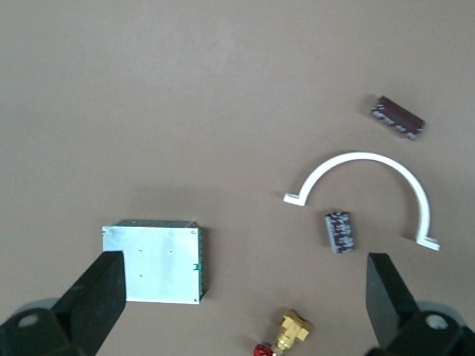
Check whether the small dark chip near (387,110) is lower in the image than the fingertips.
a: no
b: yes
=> a: no
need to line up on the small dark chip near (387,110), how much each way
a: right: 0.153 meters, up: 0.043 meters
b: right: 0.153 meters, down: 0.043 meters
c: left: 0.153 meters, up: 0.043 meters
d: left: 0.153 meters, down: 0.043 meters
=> a: right: 0.153 meters, up: 0.043 meters
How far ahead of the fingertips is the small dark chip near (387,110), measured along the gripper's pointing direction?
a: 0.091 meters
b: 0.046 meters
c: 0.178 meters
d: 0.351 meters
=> d: 0.351 meters
